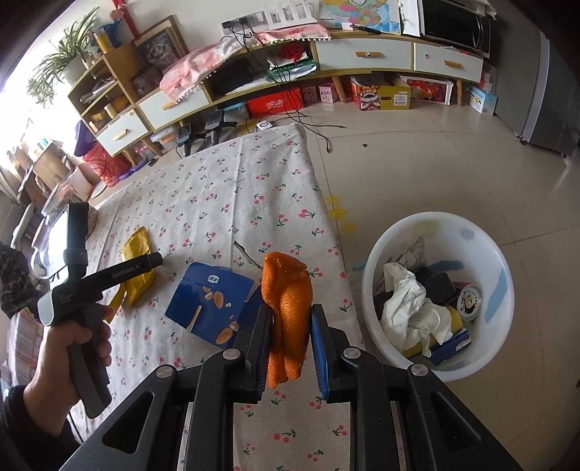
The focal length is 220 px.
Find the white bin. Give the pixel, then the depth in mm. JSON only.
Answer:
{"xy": [439, 294], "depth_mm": 213}

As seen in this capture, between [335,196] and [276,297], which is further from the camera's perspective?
[335,196]

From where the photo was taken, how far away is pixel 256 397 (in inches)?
2.54

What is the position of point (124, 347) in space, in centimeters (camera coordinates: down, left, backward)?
(12.4, 22.3, -21.9)

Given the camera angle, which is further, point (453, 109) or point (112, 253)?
point (453, 109)

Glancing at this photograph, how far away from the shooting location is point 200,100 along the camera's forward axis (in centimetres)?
84.0

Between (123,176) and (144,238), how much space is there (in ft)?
4.500

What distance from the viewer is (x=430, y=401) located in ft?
0.160

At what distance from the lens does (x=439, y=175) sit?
24.41 inches

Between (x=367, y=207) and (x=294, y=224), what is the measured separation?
441 millimetres

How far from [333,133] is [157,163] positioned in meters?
1.026

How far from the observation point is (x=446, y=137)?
2.307 feet

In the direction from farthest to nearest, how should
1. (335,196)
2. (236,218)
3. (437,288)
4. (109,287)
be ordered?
(335,196)
(236,218)
(437,288)
(109,287)

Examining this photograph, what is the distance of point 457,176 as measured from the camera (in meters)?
0.602

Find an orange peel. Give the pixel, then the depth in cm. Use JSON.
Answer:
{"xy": [288, 312], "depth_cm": 11.0}

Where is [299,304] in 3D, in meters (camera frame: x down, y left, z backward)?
(0.025, -0.004, -0.112)

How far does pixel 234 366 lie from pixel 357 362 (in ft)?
0.146

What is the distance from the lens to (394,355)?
0.565 feet

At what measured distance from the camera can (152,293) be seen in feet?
0.812
